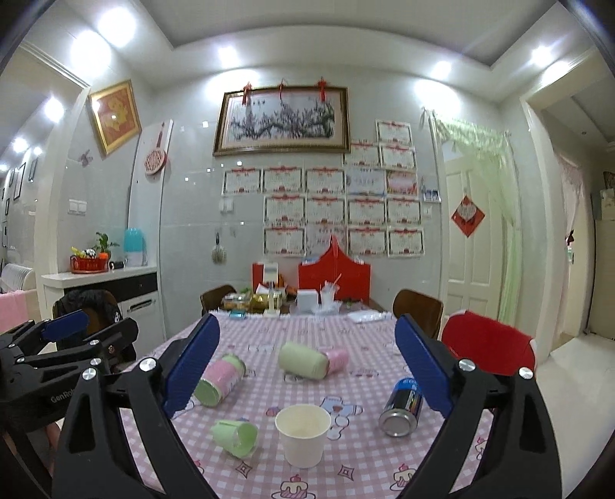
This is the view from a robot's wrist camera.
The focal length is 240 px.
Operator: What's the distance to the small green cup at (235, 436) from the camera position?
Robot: Around 9.4 in.
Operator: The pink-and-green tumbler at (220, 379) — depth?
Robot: Around 15.1 in.
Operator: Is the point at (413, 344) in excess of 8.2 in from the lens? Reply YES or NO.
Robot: NO.
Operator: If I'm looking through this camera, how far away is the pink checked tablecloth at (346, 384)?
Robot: Around 18.4 in.
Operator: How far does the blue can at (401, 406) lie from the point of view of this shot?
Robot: Around 11.2 in.
